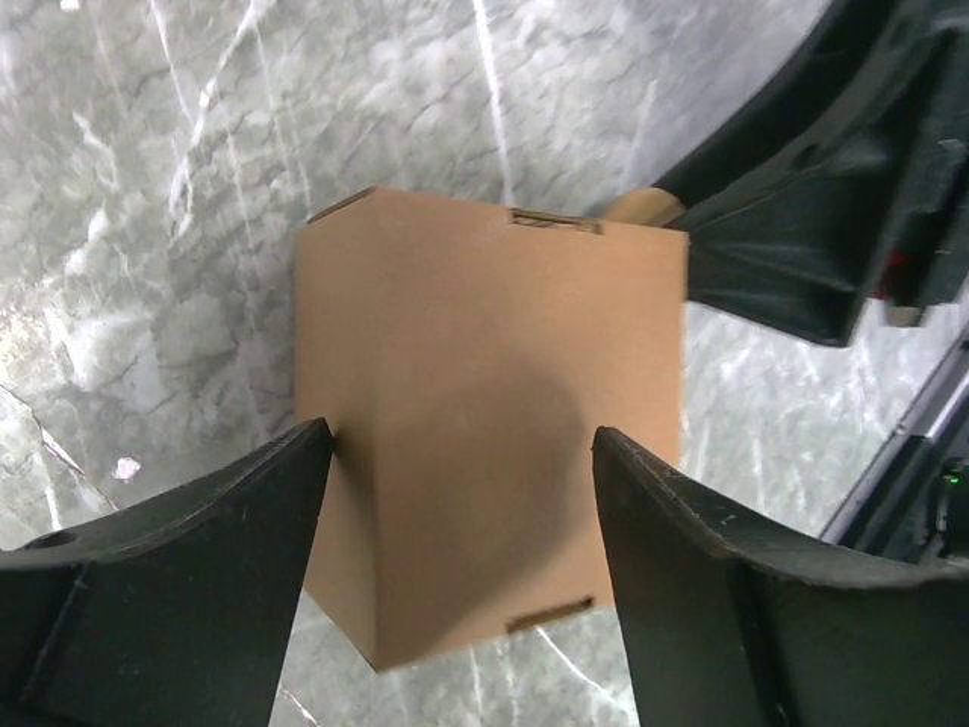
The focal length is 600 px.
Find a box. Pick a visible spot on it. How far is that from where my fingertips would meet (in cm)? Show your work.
Where the fingertips would meet: at (458, 438), depth: about 14.9 cm
Box: at (473, 333), depth: about 14.1 cm
Ahead = object depth - fingertip depth = 14.1 - 14.9 = -0.8 cm
Right of the fingertips: about 0.4 cm
Down from the fingertips: about -2.6 cm
Distance = sqrt(ahead^2 + right^2 + down^2) = sqrt((-0.8)^2 + 0.4^2 + (-2.6)^2) = 2.7 cm
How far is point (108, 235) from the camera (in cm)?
15.6
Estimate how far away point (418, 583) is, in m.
0.13
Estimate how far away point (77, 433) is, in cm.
15.5
